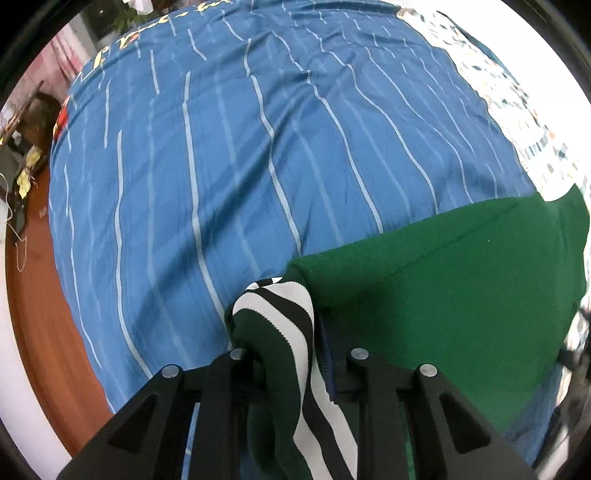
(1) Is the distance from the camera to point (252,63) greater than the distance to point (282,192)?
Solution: yep
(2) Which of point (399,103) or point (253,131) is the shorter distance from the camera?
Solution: point (253,131)
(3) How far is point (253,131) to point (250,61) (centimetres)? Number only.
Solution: 12.3
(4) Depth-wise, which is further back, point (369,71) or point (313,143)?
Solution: point (369,71)
